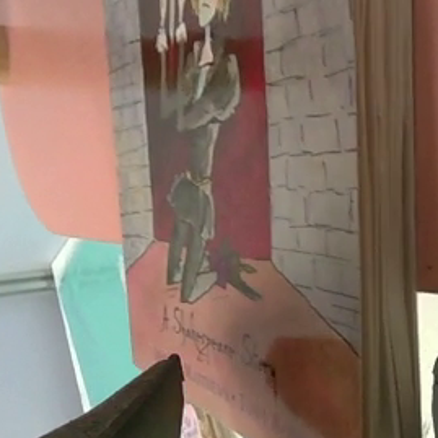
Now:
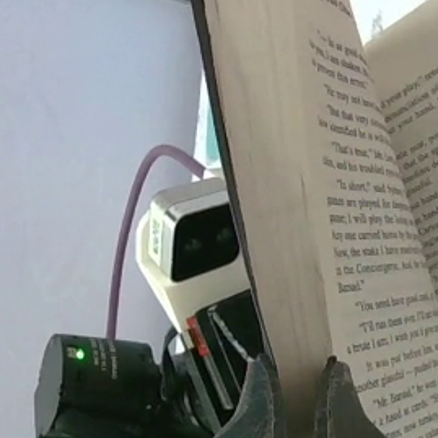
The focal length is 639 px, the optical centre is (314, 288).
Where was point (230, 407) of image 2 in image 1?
out of view
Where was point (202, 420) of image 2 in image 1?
out of view
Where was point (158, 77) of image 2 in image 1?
[31, 369]
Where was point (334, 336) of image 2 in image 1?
out of view
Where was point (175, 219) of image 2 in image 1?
out of view
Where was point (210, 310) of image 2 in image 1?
out of view
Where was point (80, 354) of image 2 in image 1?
out of view
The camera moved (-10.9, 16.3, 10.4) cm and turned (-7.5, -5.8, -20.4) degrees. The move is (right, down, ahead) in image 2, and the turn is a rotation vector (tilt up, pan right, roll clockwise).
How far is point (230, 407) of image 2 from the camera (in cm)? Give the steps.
Same point in image 1: out of view, so can't triangulate
Depth ≈ 29.9 cm
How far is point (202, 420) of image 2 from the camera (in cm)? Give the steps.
Same point in image 1: out of view, so can't triangulate
Depth ≈ 35.2 cm
